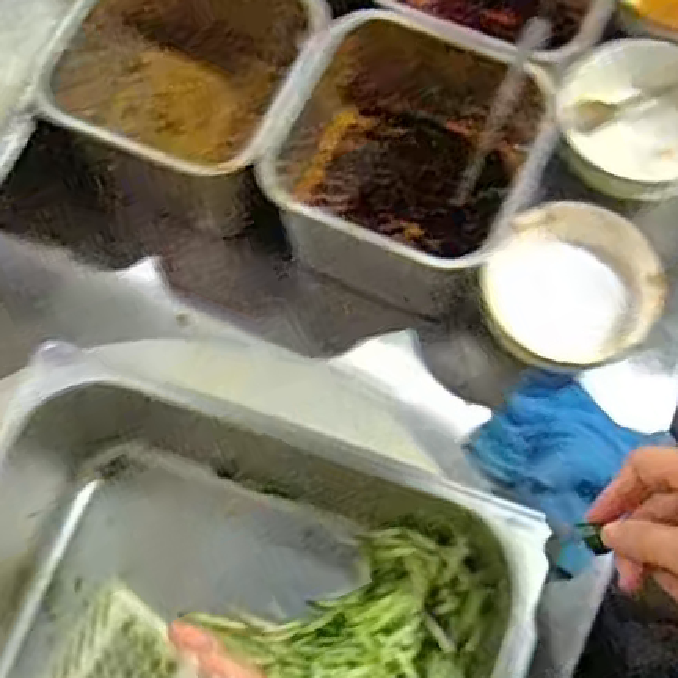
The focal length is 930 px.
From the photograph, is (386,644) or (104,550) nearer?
(386,644)

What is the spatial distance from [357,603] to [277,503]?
8.7 centimetres

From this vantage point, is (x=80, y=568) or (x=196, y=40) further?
(x=196, y=40)

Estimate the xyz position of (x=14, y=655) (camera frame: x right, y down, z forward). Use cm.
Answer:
(-20.4, 19.9, 56.8)

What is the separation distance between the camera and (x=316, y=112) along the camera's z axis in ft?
2.198

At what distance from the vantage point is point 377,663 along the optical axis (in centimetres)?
53.1

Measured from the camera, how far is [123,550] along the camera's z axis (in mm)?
598

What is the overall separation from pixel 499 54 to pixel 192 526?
1.188ft

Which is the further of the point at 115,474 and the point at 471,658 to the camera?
the point at 115,474

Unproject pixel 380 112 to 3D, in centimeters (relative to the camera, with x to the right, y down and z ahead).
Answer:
(2.9, -15.9, 67.9)

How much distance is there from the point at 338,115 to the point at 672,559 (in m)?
0.386

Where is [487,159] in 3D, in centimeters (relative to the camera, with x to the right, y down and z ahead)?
(10.1, -12.1, 65.0)

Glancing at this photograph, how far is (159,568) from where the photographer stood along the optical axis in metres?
0.594

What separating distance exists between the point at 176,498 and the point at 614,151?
1.305ft

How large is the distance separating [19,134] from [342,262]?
8.98 inches

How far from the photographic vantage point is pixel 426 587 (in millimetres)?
557

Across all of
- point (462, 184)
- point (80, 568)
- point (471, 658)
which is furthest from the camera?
point (462, 184)

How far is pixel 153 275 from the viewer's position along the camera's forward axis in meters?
0.693

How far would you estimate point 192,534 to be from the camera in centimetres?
59.9

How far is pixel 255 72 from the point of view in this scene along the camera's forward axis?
72.3 cm

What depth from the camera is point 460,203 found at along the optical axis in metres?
0.659

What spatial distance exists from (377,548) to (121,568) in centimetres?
16.7

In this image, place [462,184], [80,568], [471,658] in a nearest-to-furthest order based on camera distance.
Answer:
[471,658] → [80,568] → [462,184]
